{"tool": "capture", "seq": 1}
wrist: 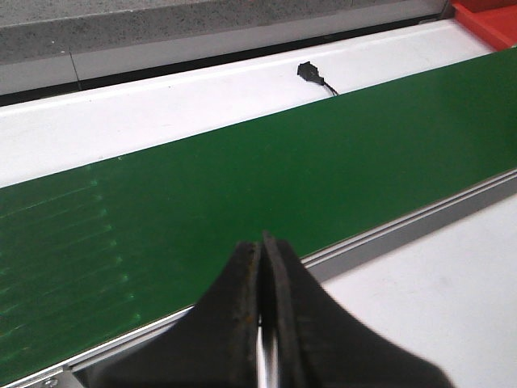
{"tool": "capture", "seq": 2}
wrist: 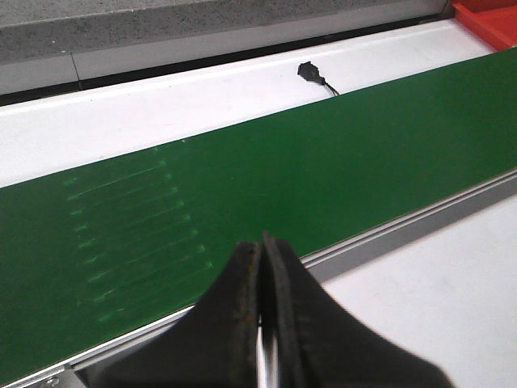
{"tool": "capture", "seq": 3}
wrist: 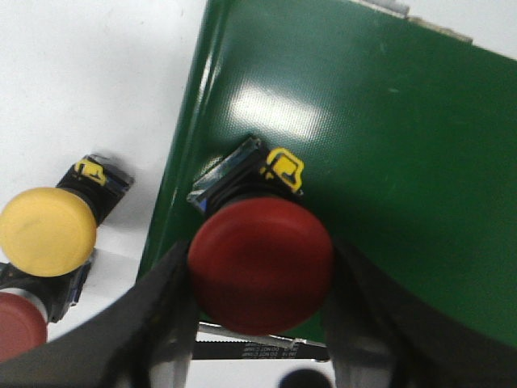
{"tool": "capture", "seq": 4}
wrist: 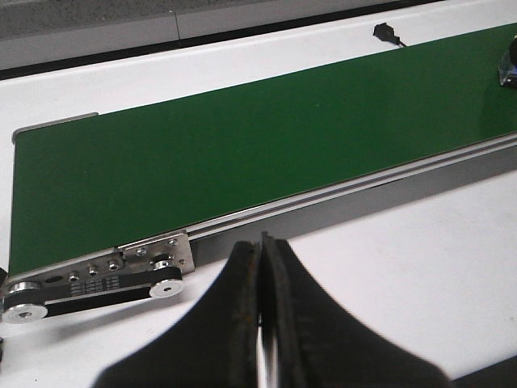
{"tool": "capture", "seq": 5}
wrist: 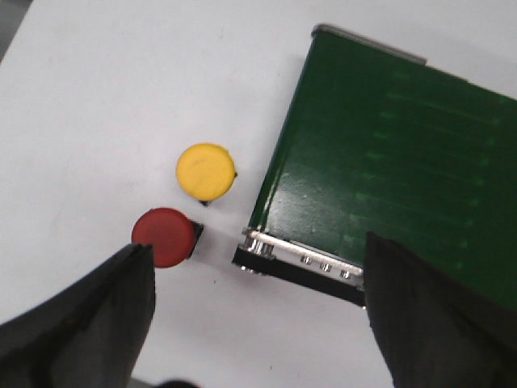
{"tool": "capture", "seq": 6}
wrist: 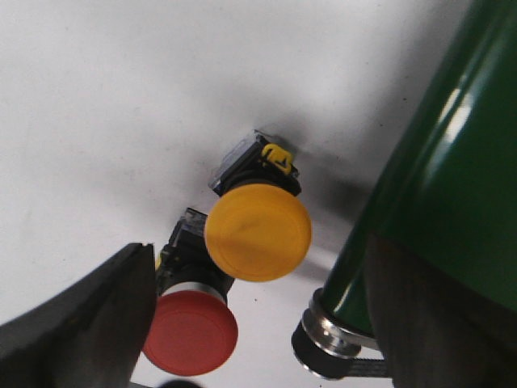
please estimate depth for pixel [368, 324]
15.9 centimeters
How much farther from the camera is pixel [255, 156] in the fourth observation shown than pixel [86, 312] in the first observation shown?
10.0 centimeters
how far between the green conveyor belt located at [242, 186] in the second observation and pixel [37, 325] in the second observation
17.0 centimeters
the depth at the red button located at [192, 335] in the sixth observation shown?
15.2 centimeters
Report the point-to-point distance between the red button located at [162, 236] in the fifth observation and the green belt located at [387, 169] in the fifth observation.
15.6 centimeters
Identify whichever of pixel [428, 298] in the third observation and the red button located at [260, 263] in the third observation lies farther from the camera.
pixel [428, 298] in the third observation
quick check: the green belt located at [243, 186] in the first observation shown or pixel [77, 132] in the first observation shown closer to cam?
the green belt located at [243, 186] in the first observation shown
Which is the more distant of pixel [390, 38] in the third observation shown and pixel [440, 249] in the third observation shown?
pixel [440, 249] in the third observation shown
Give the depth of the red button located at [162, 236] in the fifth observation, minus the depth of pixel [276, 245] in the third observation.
14.7 centimeters
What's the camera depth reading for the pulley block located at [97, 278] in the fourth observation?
30.2 centimeters
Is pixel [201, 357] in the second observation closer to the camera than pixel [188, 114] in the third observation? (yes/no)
yes
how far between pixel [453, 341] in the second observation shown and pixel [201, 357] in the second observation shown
33.9 centimeters
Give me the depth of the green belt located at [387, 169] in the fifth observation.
27.1 centimeters
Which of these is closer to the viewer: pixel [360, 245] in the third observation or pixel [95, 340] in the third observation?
pixel [95, 340] in the third observation
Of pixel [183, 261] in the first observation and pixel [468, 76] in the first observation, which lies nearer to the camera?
pixel [183, 261] in the first observation
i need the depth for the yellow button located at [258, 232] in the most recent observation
14.0 centimeters
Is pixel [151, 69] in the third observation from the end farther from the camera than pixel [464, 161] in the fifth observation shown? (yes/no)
yes
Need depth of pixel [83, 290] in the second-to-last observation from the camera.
8.5 centimeters
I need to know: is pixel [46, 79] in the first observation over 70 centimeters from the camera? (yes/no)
no
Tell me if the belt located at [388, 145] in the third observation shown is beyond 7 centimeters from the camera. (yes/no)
yes
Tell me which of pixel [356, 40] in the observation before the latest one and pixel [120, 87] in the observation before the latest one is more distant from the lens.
pixel [120, 87] in the observation before the latest one
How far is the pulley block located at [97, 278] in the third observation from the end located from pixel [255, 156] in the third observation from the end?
16.1 centimeters
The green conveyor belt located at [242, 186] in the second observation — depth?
32.9 centimeters
